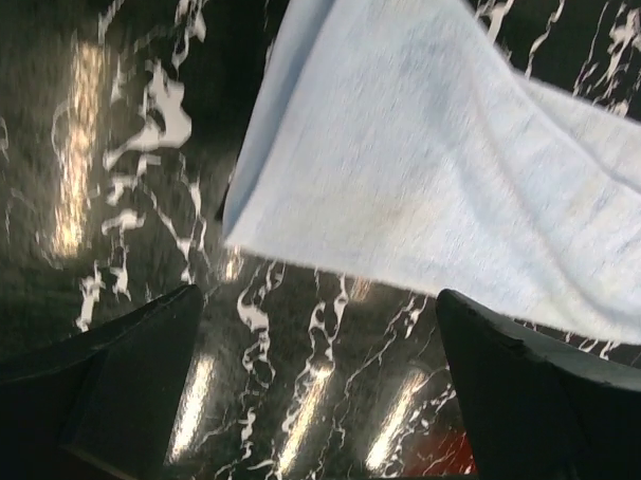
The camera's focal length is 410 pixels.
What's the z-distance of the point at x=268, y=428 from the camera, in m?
0.335 m
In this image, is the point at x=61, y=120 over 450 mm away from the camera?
no
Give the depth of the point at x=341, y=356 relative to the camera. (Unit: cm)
32.2 cm
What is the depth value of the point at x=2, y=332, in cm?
23.7 cm
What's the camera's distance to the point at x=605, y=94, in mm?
282 mm
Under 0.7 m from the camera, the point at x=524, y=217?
yes
